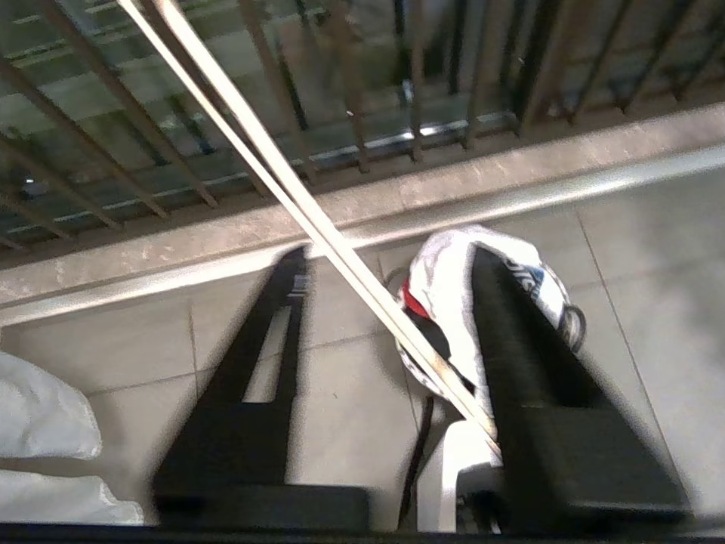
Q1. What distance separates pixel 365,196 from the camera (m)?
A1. 1.3 m

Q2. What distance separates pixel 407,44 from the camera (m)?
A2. 0.9 m

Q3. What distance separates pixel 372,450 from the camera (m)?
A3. 1.3 m

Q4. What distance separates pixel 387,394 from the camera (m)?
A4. 1.4 m

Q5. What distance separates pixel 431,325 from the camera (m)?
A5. 1.1 m

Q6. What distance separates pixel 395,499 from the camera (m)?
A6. 1.3 m

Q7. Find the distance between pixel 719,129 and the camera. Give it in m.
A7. 1.2 m

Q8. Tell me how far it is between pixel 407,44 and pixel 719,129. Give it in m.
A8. 0.9 m

